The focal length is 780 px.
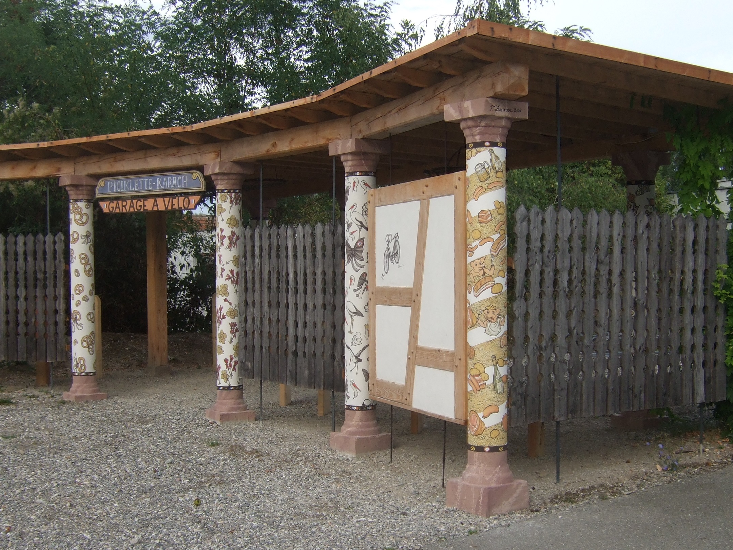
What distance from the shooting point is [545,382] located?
592 cm

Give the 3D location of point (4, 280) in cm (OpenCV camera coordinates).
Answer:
(-520, 8, 1103)

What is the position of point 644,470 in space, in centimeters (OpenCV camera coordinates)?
(234, 165, 661)

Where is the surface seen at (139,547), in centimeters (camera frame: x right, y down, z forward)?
(-144, 173, 489)

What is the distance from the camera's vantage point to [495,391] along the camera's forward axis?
545 cm

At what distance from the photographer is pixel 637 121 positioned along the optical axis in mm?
7573

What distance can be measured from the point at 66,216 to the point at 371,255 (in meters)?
9.85

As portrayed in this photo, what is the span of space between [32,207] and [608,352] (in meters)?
11.4

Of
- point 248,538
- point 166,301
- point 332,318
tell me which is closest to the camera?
point 248,538

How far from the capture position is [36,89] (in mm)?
16926

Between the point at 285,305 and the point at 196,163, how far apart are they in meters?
2.11

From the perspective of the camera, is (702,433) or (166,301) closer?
(702,433)

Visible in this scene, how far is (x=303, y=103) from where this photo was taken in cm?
691

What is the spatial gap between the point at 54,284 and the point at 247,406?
3385 mm

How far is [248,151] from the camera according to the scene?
8.44m

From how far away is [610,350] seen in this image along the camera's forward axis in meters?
6.33

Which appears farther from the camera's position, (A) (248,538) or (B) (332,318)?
(B) (332,318)

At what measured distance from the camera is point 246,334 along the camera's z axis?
29.0 feet

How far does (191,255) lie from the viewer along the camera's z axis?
1813cm

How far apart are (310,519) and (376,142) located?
3.45 m

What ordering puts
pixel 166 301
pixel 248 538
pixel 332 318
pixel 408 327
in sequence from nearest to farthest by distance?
1. pixel 248 538
2. pixel 408 327
3. pixel 332 318
4. pixel 166 301

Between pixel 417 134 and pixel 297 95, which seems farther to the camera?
pixel 297 95

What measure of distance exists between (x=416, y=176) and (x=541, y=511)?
254 inches
